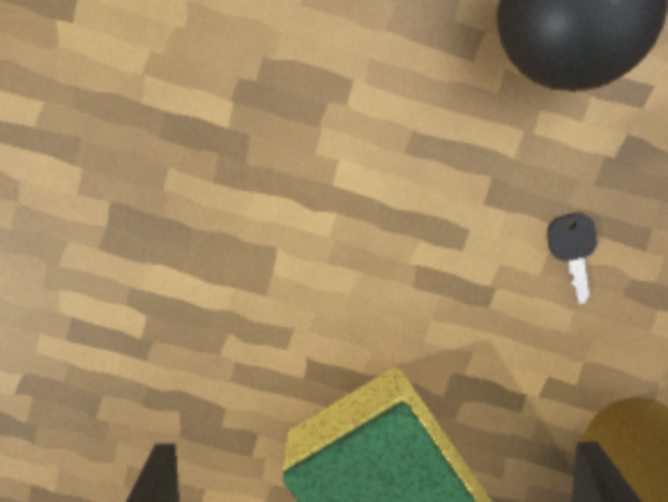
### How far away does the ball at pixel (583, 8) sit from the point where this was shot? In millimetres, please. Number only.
181

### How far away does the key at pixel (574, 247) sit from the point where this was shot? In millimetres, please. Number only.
257

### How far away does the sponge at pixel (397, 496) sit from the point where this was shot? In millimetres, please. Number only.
253

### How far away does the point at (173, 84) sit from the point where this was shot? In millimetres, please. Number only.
240

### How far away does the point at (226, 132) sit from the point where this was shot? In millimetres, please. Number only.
246

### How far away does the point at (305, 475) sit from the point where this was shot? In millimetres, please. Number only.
250

